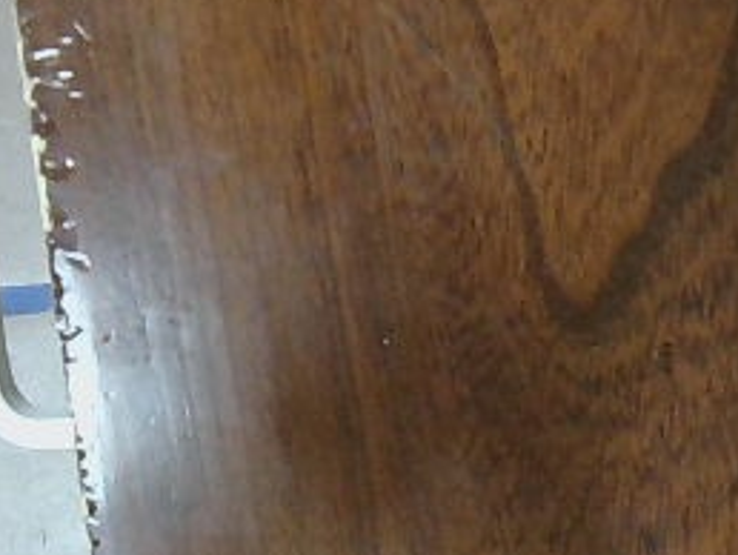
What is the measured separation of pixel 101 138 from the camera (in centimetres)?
24.1

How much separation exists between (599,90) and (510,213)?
26 millimetres

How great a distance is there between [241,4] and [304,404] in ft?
0.237

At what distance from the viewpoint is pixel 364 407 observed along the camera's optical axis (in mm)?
246

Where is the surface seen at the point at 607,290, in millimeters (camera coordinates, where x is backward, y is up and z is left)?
(-244, -2, -43)

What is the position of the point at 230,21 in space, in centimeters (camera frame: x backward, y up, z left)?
(-23.9, 4.5, 2.4)

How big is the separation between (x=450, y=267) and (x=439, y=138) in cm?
2.3

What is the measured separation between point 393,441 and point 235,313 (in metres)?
0.038

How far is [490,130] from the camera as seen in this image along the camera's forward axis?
24.1cm

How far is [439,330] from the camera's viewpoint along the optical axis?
24.5 cm

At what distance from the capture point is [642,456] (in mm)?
248

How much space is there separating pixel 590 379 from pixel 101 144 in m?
0.098

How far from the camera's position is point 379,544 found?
24.9 cm

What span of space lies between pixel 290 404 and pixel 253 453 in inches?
0.46

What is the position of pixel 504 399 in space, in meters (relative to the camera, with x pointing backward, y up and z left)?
(-0.247, -0.023, -0.025)

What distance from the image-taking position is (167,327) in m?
0.244

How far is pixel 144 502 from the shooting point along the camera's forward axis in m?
0.247

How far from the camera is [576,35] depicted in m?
0.239
